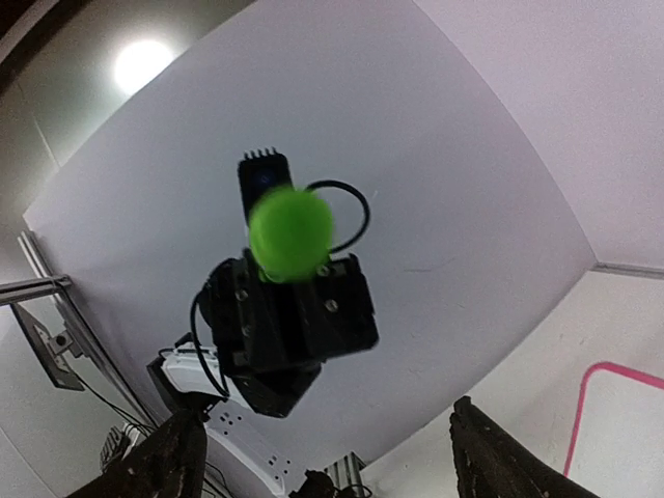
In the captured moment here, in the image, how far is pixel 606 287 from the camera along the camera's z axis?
59.7cm

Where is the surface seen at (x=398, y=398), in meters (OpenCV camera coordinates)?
(0.160, 0.317, 0.706)

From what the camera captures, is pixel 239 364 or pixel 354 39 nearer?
pixel 239 364

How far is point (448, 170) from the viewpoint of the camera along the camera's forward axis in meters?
0.70

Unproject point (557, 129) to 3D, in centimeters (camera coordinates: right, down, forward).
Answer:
(47.5, -24.6, 59.1)

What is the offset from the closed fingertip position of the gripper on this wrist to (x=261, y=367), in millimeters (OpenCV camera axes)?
(-37, 14, 96)

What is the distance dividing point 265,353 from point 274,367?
1.1cm

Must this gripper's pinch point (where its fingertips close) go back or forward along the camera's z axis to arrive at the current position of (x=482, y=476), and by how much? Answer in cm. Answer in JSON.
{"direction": "back", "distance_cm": 3.3}

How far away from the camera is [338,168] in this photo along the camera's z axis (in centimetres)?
68.9

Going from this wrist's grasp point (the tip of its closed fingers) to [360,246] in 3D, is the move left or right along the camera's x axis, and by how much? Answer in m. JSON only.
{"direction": "right", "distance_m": 0.069}

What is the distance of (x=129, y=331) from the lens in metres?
0.68

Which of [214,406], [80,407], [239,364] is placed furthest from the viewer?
[80,407]

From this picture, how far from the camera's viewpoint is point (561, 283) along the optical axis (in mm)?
716

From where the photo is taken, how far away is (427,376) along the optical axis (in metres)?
0.71

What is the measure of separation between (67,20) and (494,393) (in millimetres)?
1926

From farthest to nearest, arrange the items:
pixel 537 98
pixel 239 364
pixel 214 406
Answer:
1. pixel 537 98
2. pixel 214 406
3. pixel 239 364

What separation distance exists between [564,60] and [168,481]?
0.70 metres

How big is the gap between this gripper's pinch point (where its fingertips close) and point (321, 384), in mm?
646

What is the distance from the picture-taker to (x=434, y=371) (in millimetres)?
707

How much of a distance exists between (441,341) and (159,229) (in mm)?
630

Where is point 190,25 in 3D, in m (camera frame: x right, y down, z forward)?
(-0.476, -0.803, 1.042)

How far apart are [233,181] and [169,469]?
2.168 feet

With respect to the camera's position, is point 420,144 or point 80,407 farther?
point 80,407

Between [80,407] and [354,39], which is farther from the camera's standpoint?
[80,407]

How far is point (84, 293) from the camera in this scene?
677mm

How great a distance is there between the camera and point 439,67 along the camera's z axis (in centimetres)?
69.1

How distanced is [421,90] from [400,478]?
78.8cm
